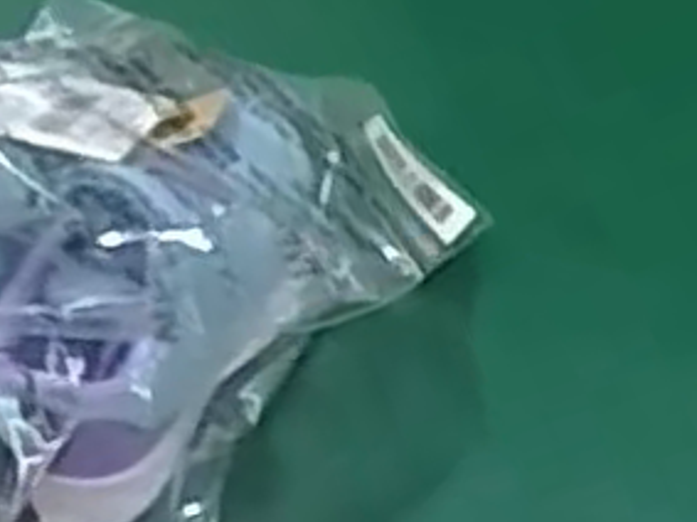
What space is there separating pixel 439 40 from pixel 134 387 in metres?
0.267

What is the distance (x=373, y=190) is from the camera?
0.563 m

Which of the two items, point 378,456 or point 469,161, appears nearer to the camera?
point 378,456

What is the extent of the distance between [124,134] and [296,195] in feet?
0.210

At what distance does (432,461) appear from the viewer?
1.746ft

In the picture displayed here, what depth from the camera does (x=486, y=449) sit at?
53.6 cm

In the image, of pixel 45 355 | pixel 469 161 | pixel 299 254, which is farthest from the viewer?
pixel 469 161

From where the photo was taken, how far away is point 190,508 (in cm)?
50.5

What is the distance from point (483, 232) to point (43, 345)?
0.616 ft

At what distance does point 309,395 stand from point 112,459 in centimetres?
7.6

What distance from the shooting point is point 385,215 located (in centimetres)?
56.1

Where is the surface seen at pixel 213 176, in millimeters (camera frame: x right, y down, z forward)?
(-44, -28, 533)

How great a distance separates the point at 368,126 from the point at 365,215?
40 millimetres

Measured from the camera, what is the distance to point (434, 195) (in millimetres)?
589

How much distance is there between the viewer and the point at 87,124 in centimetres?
55.4

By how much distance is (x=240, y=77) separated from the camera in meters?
0.568

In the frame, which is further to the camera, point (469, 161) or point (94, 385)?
point (469, 161)

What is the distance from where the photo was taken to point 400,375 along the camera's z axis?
1.813 feet

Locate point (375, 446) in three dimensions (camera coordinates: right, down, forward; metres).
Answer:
(0.009, 0.061, 0.536)

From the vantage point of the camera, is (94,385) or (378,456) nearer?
(94,385)

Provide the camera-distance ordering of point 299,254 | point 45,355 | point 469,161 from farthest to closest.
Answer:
point 469,161 > point 299,254 > point 45,355

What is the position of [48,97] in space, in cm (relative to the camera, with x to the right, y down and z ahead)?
(-10.3, -5.6, 55.9)

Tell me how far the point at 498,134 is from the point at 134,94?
15.9 cm
